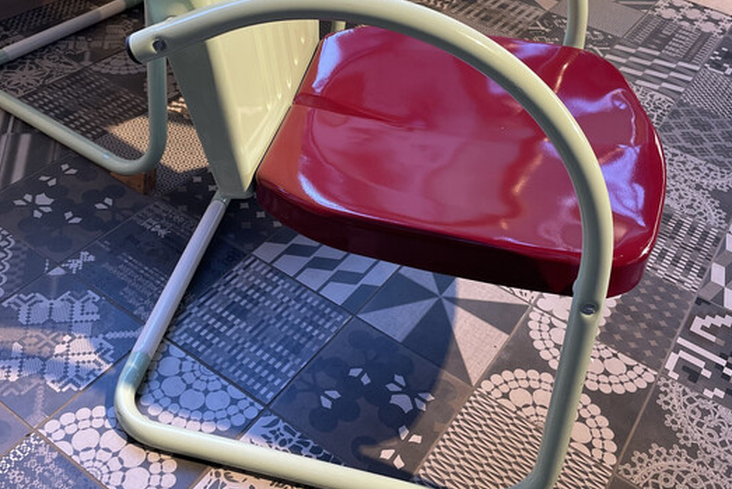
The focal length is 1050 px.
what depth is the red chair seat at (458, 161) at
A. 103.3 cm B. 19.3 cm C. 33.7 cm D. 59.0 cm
A. 103.3 cm
